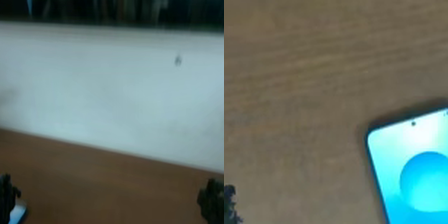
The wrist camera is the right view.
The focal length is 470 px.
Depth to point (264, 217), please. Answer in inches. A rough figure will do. The camera is separated from point (264, 217) by 14 in.
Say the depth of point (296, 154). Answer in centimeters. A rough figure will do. The depth of point (296, 154) is 36 cm.
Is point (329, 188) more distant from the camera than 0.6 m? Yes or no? No
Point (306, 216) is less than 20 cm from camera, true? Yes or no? No
